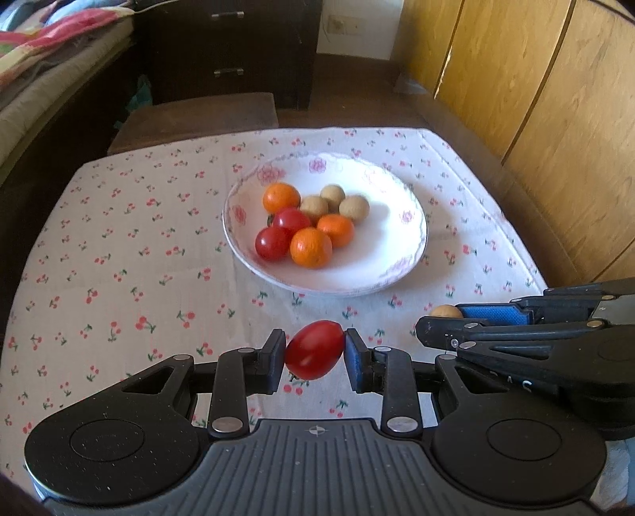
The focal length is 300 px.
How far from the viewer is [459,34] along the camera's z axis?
0.684 meters

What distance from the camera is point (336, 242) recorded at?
0.847 feet

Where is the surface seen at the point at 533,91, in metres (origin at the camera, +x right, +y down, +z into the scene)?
(0.564, -0.460, 0.513)

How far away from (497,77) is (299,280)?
87.0 centimetres

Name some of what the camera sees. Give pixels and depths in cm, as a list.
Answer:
- red tomato (314,349): 14.1 cm
- floral plate (397,274): 22.9 cm

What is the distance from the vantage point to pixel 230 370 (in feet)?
0.291

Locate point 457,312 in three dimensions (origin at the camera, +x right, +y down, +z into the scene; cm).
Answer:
(9.1, 2.9, 17.5)

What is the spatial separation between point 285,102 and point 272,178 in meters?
0.787

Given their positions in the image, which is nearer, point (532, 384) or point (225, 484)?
point (225, 484)

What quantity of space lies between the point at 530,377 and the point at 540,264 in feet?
2.516

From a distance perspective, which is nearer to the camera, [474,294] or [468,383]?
[468,383]

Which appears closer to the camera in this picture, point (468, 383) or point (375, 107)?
point (468, 383)

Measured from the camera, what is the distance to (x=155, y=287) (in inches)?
9.30

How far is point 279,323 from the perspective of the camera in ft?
0.765

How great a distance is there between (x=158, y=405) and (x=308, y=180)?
0.960 feet

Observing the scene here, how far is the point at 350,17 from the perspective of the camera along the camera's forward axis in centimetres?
96.7

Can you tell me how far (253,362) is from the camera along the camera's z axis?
10.9cm

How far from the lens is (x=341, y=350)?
147mm
